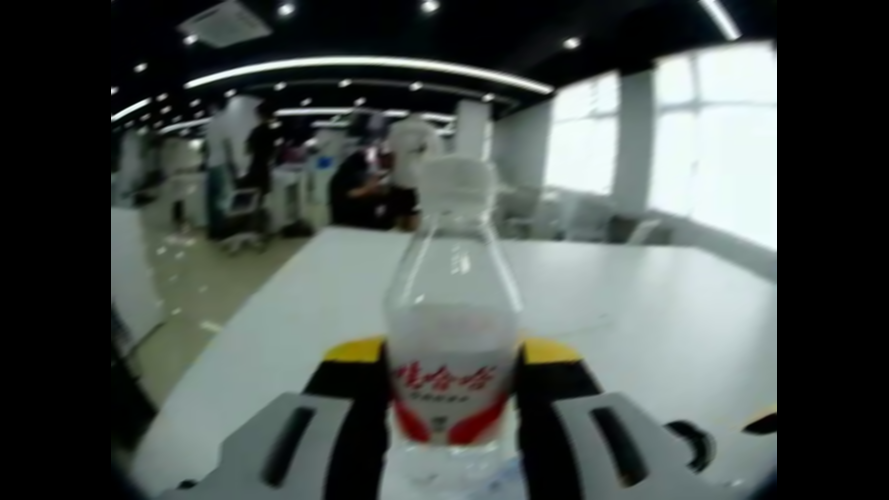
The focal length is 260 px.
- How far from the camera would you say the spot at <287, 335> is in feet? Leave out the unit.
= 1.1
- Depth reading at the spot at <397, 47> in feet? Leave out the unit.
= 9.3
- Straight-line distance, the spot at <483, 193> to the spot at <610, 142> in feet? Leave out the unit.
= 11.6
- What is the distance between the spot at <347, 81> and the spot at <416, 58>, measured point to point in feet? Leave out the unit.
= 5.0
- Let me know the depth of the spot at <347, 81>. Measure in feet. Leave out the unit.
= 12.5
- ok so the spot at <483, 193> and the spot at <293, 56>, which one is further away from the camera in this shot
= spot at <293, 56>
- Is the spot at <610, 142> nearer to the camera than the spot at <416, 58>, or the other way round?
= spot at <610, 142>
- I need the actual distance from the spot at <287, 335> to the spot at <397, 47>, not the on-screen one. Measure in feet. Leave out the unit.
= 12.8
